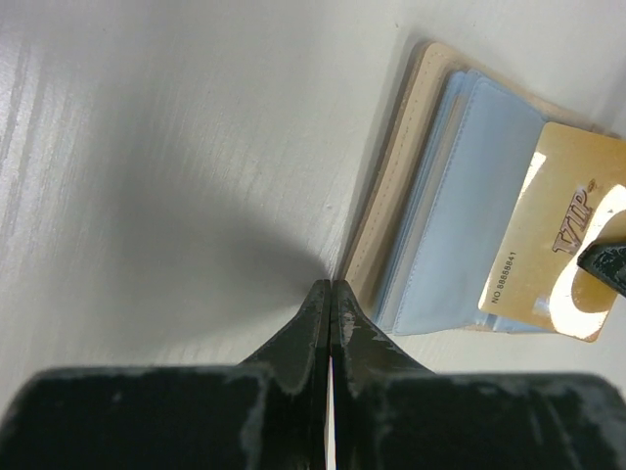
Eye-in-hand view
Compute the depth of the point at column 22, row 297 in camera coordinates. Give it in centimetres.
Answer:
11.3 cm from the camera.
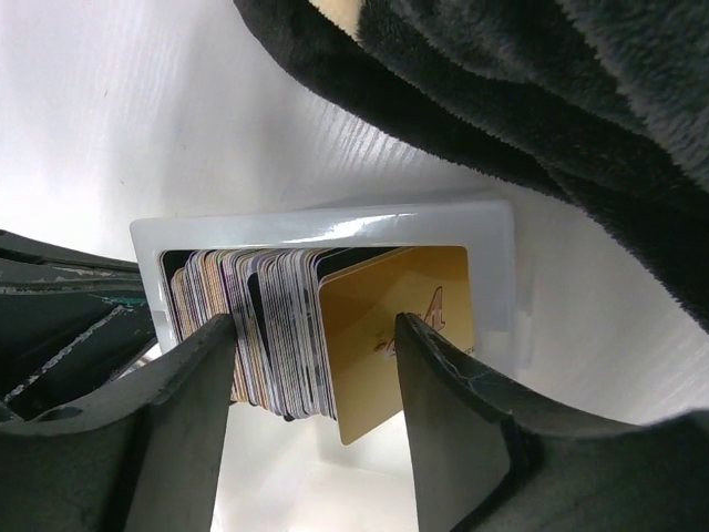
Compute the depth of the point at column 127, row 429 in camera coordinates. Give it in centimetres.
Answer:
6.5 cm from the camera.
